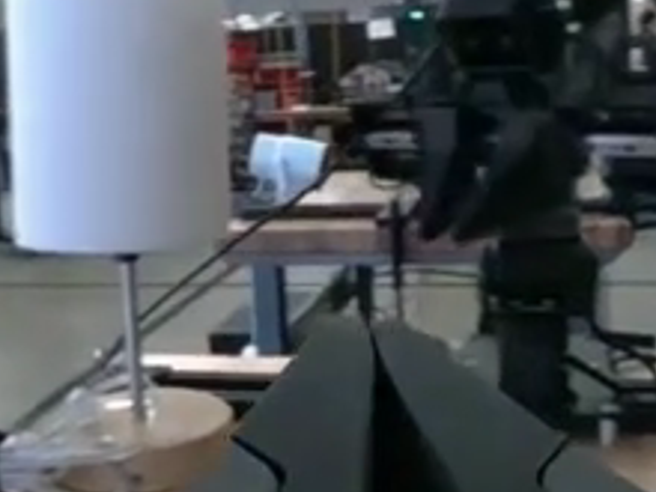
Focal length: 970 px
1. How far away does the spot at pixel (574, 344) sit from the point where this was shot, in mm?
roughly 799 mm
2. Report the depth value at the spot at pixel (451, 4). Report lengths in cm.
roughly 50.4 cm
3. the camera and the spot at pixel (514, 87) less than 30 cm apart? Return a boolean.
false
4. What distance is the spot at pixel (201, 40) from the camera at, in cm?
roughly 65.5 cm
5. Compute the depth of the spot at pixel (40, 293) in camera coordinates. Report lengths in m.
roughly 4.676 m
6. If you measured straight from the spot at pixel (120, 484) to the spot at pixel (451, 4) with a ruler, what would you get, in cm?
roughly 39.3 cm
